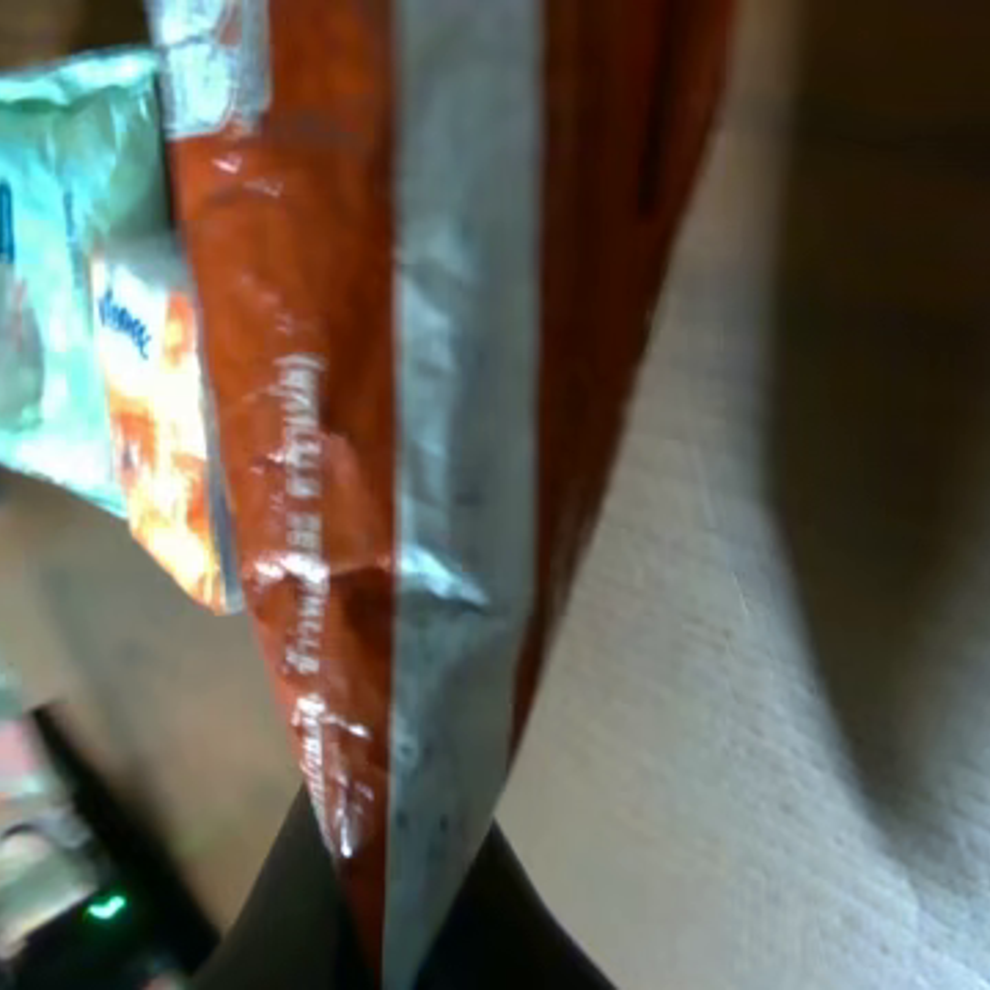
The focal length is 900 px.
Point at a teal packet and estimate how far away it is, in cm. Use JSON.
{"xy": [53, 188], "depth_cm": 19.4}
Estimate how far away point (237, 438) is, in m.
0.077
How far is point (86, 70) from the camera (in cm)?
19.2
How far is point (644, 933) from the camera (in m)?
0.166
